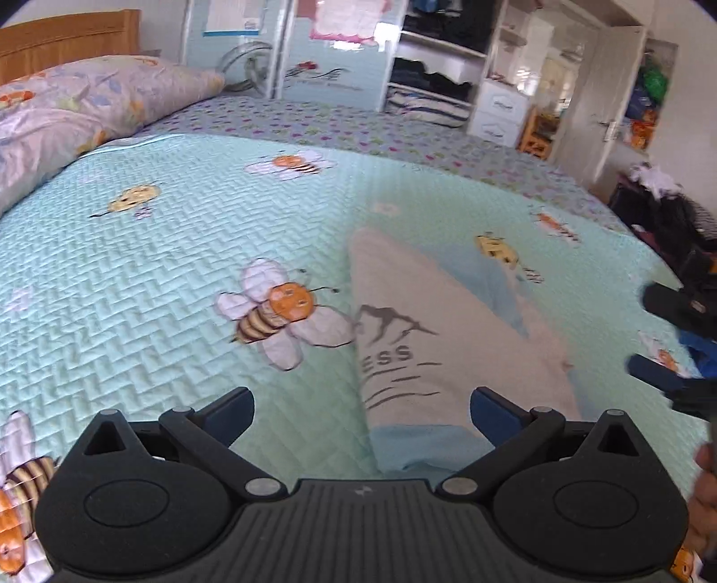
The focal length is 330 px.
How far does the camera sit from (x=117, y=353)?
0.237 metres

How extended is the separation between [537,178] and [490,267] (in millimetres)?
876

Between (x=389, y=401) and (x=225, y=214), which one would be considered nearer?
(x=389, y=401)

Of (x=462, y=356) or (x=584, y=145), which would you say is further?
(x=584, y=145)

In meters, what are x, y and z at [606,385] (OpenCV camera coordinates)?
(0.297, 0.090, 0.319)

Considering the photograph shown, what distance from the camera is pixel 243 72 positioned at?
1777 mm

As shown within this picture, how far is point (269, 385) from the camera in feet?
0.833

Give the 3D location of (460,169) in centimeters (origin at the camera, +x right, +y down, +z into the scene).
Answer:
(26.7, -38.5, 82.6)

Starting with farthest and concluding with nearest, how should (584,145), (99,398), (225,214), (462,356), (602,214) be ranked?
1. (584,145)
2. (602,214)
3. (225,214)
4. (462,356)
5. (99,398)

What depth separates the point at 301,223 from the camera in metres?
0.443

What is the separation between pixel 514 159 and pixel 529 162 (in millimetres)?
130

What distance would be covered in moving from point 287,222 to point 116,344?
275 millimetres

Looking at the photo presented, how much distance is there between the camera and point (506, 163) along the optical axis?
1.051m

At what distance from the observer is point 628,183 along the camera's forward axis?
142.7 centimetres

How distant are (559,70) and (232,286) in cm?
381.8

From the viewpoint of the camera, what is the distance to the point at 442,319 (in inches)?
12.30

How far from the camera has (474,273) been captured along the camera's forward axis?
394 millimetres

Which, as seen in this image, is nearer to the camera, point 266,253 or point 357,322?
point 357,322

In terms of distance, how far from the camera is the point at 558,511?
0.161ft

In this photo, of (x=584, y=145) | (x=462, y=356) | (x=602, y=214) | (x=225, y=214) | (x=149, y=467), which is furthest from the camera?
(x=584, y=145)

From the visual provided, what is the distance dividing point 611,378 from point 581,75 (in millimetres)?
3409

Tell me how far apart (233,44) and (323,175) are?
204.6cm

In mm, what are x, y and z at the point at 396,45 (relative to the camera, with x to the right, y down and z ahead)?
(227, -1742, 1676)
